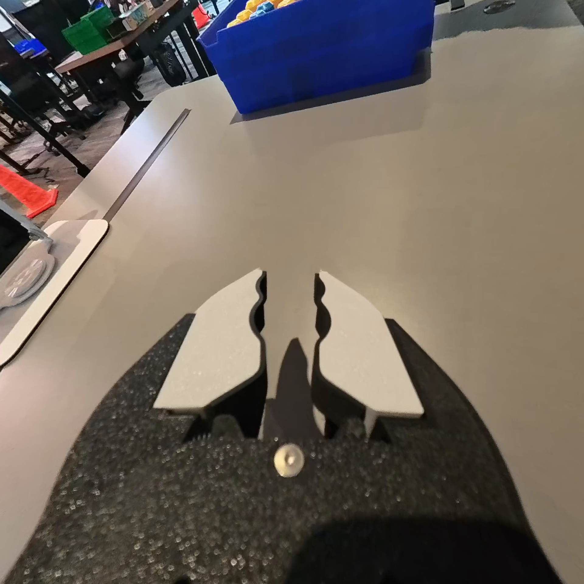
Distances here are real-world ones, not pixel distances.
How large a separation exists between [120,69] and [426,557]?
2.95 metres

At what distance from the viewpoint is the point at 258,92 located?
0.38m

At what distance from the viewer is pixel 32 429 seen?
222 millimetres

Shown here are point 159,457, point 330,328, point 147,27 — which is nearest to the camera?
point 159,457

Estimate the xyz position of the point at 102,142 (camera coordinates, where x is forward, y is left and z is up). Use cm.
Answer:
(290.4, 224.4, 176.8)

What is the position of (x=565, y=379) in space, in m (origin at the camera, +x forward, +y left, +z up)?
(0.132, -0.148, -0.047)

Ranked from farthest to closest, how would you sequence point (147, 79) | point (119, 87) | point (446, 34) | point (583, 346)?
point (147, 79)
point (119, 87)
point (446, 34)
point (583, 346)

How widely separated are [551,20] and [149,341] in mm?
581

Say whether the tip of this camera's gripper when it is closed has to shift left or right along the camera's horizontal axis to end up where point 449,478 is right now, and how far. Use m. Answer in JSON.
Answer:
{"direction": "right", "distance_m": 0.033}

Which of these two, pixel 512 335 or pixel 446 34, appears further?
pixel 446 34

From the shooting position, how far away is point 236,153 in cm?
35.9

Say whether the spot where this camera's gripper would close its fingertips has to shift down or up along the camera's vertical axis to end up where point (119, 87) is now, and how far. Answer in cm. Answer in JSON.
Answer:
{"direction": "up", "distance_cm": 152.7}

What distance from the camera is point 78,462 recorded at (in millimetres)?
52

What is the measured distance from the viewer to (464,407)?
64mm

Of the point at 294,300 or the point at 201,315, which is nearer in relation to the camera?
the point at 201,315

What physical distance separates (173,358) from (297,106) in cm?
43.0

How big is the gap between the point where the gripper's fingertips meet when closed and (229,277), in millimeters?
117

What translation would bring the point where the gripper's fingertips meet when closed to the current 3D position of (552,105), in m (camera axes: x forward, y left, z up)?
(0.084, -0.243, 0.163)

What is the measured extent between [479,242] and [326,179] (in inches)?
6.30

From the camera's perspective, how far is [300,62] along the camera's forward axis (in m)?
0.33

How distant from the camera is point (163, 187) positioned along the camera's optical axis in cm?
37.5

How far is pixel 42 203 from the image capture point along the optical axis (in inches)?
94.42

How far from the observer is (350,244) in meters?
0.22

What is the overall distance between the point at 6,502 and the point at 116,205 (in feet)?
1.21

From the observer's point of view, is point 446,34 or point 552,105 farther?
point 446,34

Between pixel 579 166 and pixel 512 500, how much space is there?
267 millimetres

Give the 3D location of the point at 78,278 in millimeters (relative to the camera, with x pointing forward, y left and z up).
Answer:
(320, 279, 17)
